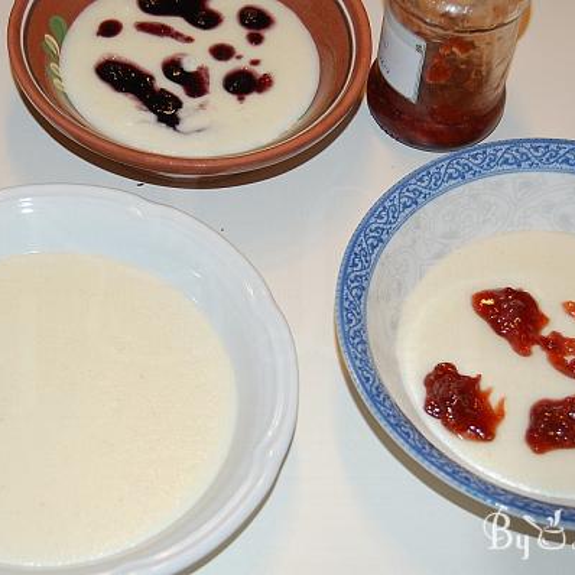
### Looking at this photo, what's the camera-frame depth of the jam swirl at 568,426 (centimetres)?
66.5 centimeters.

